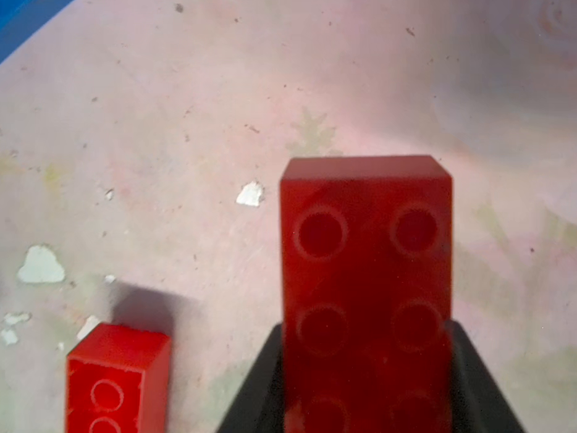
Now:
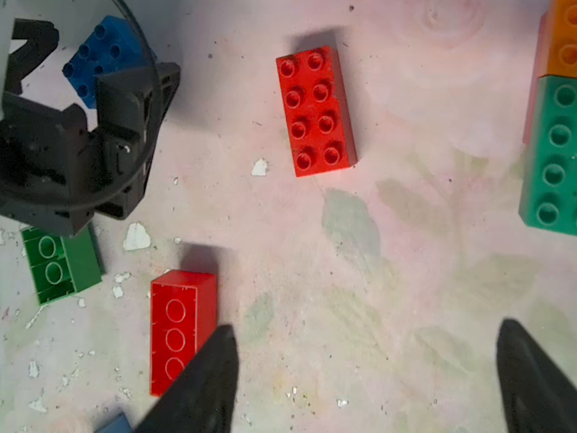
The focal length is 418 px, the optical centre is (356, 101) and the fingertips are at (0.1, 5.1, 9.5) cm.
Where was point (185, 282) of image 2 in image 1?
[123, 361]
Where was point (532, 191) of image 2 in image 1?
out of view
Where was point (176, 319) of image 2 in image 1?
[107, 406]
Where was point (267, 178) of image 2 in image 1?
[261, 210]
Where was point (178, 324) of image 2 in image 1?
[110, 413]
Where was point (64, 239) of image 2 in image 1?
out of view
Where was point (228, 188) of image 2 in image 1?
[197, 215]
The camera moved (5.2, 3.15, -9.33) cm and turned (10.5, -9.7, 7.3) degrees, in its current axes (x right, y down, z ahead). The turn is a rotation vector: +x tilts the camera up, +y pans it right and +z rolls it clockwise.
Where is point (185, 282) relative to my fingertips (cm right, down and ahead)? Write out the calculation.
In image 1: (123, 361)
Lens distortion: small
With the camera's turn undone = (123, 361) rotated by (-10.5, 9.7, -7.3) degrees = (223, 483)
Disparity in y = 483 − 282 = 201 px
Pixels from centre = 483 − 101 = 382 px
Depth = (focal length × move down − pixels from centre × move ahead) / disparity = (418 × 3.15 − 382 × (-9.33)) / 201 = (1316.7 − (-3564.06)) / 201 = 4880.76 / 201 = 24.3 cm
Right of the camera ≈ -10.0 cm
Down from the camera ≈ 9.8 cm
From the fingertips = (right, down, depth) − fingertips = (-10.0, 9.8, 24.3) − (0.1, 5.1, 9.5) = (-10.1, 4.7, 14.8) cm
Would closing now pinch that exact spot? no
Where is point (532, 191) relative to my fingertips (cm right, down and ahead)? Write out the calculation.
In image 1: out of view, so can't triangulate
Estimated depth ≈ 18.7 cm
Right of the camera ≈ 7.9 cm
Down from the camera ≈ 3.7 cm
From the fingertips = (right, down, depth) − fingertips = (7.9, 3.7, 18.7) − (0.1, 5.1, 9.5) = (7.8, -1.4, 9.2) cm
Would closing now pinch that exact spot? no
